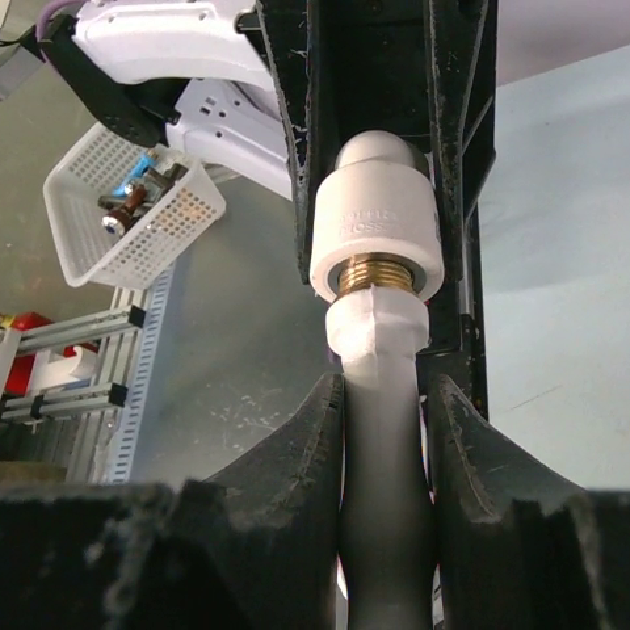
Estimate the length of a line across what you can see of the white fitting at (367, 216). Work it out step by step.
Real span ≈ 3.4 cm
Edges: (316, 217), (436, 215)
Span in the image = √((436 − 316)² + (217 − 215)²) = 120 px
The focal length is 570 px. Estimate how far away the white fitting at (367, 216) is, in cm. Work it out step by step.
Distance from the camera = focal length × real span / span in the image = 570 × 3.4 / 120 = 16.1 cm
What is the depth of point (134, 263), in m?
0.818
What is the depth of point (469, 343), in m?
0.603
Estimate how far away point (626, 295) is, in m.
0.549
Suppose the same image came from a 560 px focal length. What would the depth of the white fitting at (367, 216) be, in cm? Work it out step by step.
Distance from the camera = focal length × real span / span in the image = 560 × 3.4 / 120 = 15.9 cm
